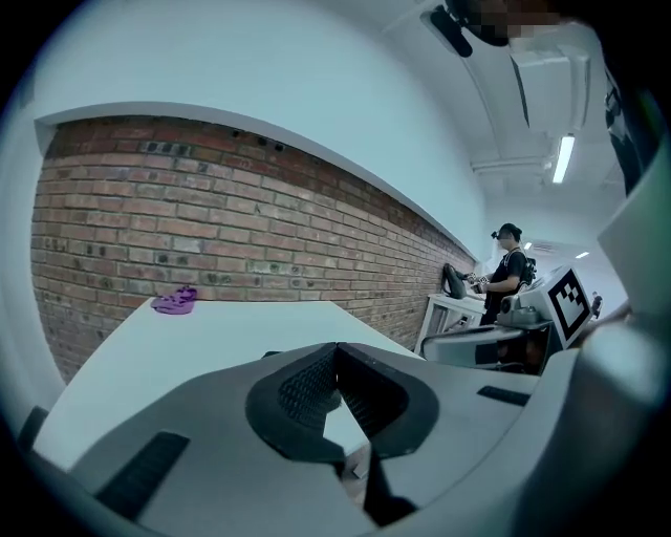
Operator: Taking the red brick wall near column 209, row 231 as the closer one, how much farther is the surface at column 456, row 295, in inches?
Robot: 41.2 in.
Operator: Can you tell me which is farther away, the surface at column 377, row 321 or the surface at column 194, row 227?
Robot: The surface at column 377, row 321.
Operator: What is the direct line distance between the red brick wall near column 209, row 231 and the surface at column 347, row 266, in inches?
Robot: 26.7 in.
Operator: Looking at this photo, what's the depth of the surface at column 259, row 149, in inches?
Robot: 21.2 in.
Operator: how far away is the surface at column 379, row 318 from the camera in this shot
(Unit: inches)
Robot: 44.0 in.
Operator: Is the surface at column 347, row 266 out past 15 in from the camera?
Robot: Yes.
Operator: In this picture, how far from the camera is the surface at column 374, row 315, in inches?
Robot: 42.8 in.
